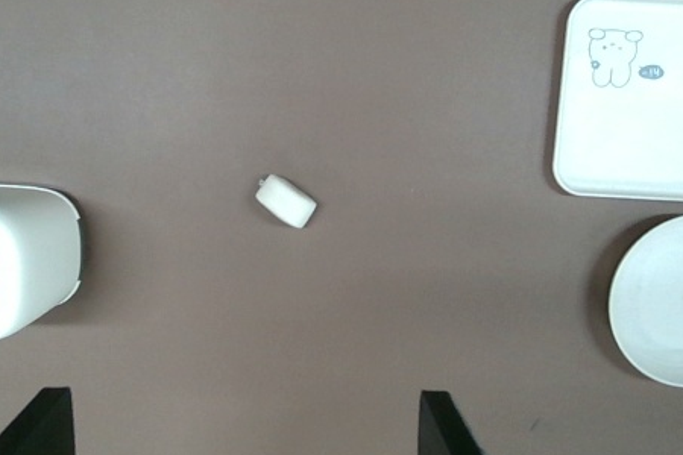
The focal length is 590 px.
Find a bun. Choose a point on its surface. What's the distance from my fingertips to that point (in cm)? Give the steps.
Where the fingertips would meet: pixel (245, 426), depth ≈ 16.4 cm
Bun: pixel (286, 200), depth ≈ 64.2 cm
Ahead = object depth - fingertip depth = 64.2 - 16.4 = 47.8 cm
Right of the fingertips ≈ 1.4 cm
Down from the fingertips ≈ -6.5 cm
Total distance = √(ahead² + right² + down²) = √(47.8² + 1.4² + (-6.5)²) = 48.3 cm
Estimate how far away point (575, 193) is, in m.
0.66
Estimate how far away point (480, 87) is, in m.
0.65
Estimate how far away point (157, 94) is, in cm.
65.9
